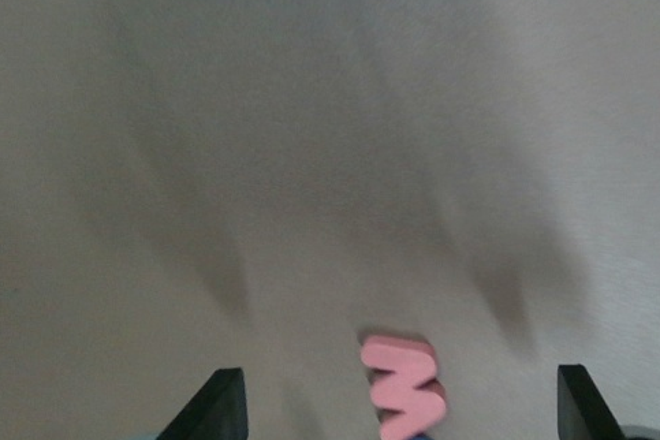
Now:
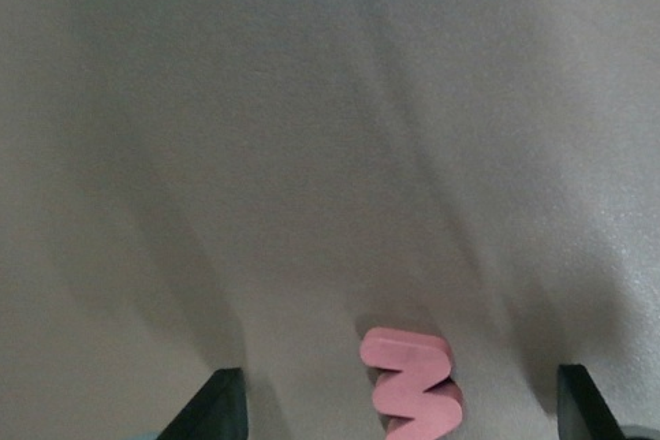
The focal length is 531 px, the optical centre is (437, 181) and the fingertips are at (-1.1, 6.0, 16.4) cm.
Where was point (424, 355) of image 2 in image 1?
[413, 358]
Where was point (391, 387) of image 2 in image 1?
[386, 385]
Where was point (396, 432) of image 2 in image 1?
[390, 423]
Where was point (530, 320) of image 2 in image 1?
[505, 319]
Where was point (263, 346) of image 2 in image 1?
[269, 333]
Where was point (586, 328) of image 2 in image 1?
[555, 323]
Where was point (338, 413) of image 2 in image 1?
[338, 403]
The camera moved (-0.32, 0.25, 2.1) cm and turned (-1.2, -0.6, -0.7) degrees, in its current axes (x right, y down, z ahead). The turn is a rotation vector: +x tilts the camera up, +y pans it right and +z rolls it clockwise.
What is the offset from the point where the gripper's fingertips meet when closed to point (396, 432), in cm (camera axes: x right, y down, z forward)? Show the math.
In image 1: (390, 423)
Lens distortion: small
Without the rotation = (390, 423) rotated by (1.2, 0.6, 0.7) degrees = (393, 409)
Parallax in y = 409 - 432 = -23 px
Pixels from centre = 409 - 181 = 228 px
Depth = (focal length · move down - pixels from centre · move ahead) / parallax = (531 · 0.25 - 228 · 2.1) / (-23) = (132.75 - 478.8) / (-23) = -346.05 / (-23) = 15.0 cm
Right of the camera = (x - centre x) · depth / focal length = (396 - 437) · 15.0 / 531 = -1.2 cm
Down from the camera = (y - centre y) · depth / focal length = (432 - 181) · 15.0 / 531 = 7.1 cm
Offset = (right, down, depth) - fingertips = (-1.2, 7.1, 15.0) - (-1.1, 6.0, 16.4) = (-0.1, 1.1, -1.4) cm
Between the fingers? maybe
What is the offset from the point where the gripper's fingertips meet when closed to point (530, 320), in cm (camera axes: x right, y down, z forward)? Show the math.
In image 1: (505, 319)
Lens distortion: small
Without the rotation = (505, 319) rotated by (1.2, 0.6, 0.7) degrees = (509, 308)
Parallax in x = 509 - 530 = -21 px
Pixels from centre = 509 - 437 = 72 px
Depth = (focal length · move right - pixels from centre · move ahead) / parallax = (531 · (-0.32) - 72 · 2.1) / (-21) = (-169.92 - 151.2) / (-21) = -321.12 / (-21) = 15.3 cm
Right of the camera = (x - centre x) · depth / focal length = (530 - 437) · 15.3 / 531 = 2.7 cm
Down from the camera = (y - centre y) · depth / focal length = (320 - 181) · 15.3 / 531 = 4.0 cm
Offset = (right, down, depth) - fingertips = (2.7, 4.0, 15.3) - (-1.1, 6.0, 16.4) = (3.8, -2.0, -1.1) cm
Between the fingers? no
